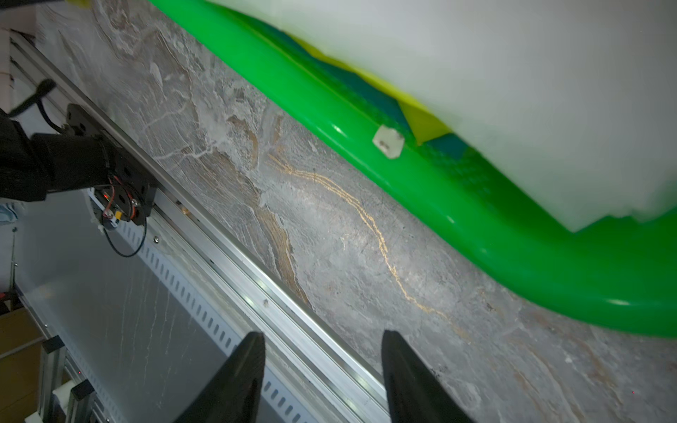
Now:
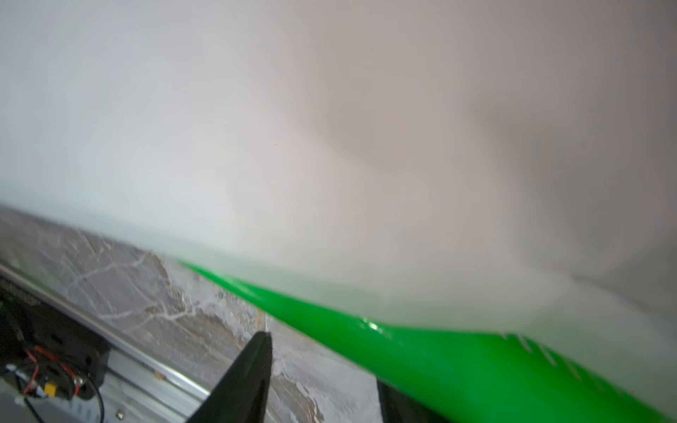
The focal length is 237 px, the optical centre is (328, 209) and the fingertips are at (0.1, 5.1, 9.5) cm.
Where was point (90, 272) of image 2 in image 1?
[153, 121]
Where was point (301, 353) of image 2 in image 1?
[280, 184]
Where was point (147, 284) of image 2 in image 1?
[185, 127]
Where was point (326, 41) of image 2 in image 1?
out of view
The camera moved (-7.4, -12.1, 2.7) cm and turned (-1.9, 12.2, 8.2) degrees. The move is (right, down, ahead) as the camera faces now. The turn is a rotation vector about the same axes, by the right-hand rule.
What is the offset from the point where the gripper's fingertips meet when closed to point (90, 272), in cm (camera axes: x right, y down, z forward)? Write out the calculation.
In image 1: (153, 121)
Lens distortion: small, but non-square pixels can throw off triangulation
Depth: about 19.9 cm
Right of the camera: about -20.0 cm
Down from the camera: about 5.0 cm
From the fingertips = (right, down, depth) - fingertips = (-20.0, 5.0, 19.9) - (0.1, 5.1, 9.5) = (-20.1, -0.1, 10.4) cm
Is that point where the fingertips would close? no
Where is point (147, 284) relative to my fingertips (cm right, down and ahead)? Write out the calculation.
In image 1: (185, 127)
Lens distortion: small, but non-square pixels can throw off triangulation
Depth: about 19.2 cm
Right of the camera: about -14.6 cm
Down from the camera: about 5.6 cm
From the fingertips = (right, down, depth) - fingertips = (-14.6, 5.6, 19.2) - (0.1, 5.1, 9.5) = (-14.7, 0.5, 9.7) cm
Is that point where the fingertips would close? no
